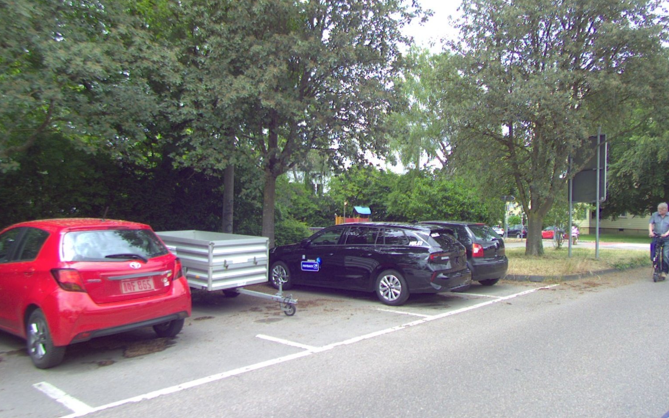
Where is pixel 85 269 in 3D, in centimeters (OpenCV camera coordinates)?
(-258, 61, 443)

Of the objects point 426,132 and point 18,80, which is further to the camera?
point 426,132

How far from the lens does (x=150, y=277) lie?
495cm

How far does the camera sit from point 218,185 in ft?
53.4

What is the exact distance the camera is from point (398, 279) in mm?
7751

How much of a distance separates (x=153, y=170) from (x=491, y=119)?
1046cm

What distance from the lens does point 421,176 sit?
3001cm

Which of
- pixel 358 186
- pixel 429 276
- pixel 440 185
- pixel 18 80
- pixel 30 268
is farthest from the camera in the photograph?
pixel 358 186

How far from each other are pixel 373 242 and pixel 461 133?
771cm

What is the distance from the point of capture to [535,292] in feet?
29.8

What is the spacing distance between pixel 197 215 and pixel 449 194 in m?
14.0

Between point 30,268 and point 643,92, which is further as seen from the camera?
point 643,92

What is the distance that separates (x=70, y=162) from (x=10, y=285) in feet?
28.7

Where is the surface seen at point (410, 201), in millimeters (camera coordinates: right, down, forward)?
(4186, -383, 24560)

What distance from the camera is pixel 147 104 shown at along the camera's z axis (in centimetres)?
787

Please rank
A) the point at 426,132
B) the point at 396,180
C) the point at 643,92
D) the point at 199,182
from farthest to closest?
the point at 396,180
the point at 426,132
the point at 199,182
the point at 643,92

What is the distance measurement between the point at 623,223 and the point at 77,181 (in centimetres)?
6356

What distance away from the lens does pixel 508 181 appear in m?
16.2

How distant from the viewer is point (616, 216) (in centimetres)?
5288

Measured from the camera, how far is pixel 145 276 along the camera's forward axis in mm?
4853

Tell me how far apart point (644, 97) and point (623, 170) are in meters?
33.3

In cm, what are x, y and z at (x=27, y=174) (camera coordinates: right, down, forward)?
(-846, -92, 1168)
